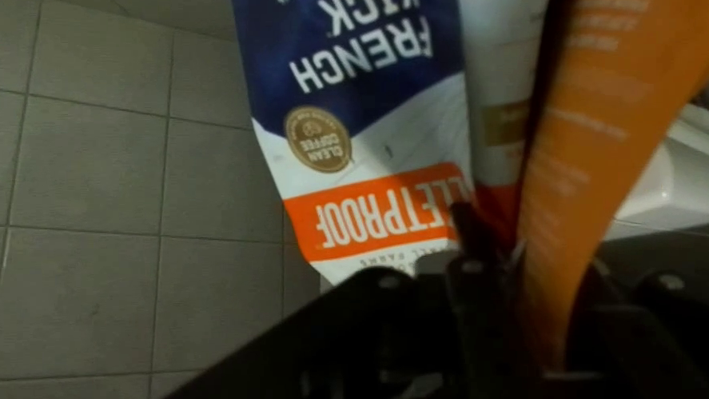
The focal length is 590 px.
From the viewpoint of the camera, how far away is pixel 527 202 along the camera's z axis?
0.14m

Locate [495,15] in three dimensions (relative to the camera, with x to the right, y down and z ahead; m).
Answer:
(0.030, -0.040, 0.124)

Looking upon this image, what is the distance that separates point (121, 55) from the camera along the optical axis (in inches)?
21.25

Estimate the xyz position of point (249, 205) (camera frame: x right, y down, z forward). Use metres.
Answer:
(-0.098, 0.005, 0.554)

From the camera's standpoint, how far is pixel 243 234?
1.782 feet

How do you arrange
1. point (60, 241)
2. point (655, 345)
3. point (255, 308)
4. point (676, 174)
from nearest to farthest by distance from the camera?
point (655, 345)
point (676, 174)
point (60, 241)
point (255, 308)

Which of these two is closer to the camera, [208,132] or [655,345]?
[655,345]

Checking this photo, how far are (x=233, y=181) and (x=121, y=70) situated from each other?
14.0 centimetres

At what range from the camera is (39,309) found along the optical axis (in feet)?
1.48

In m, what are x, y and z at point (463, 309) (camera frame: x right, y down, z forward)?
(0.019, 0.020, 0.104)

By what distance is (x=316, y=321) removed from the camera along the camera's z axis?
0.11 meters

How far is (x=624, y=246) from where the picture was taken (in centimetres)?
29.1

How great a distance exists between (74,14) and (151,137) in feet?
0.43

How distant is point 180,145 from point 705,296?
48.9 centimetres

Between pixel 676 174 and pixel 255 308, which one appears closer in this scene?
pixel 676 174

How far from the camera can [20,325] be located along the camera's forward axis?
1.453 feet

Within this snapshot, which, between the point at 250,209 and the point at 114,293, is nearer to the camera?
the point at 114,293

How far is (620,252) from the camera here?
0.30m

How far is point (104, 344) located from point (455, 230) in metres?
0.40

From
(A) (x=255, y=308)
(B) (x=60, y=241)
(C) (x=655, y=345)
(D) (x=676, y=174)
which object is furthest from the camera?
(A) (x=255, y=308)

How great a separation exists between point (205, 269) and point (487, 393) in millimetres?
462

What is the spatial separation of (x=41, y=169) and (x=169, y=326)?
0.16m

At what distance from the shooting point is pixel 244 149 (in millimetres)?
569
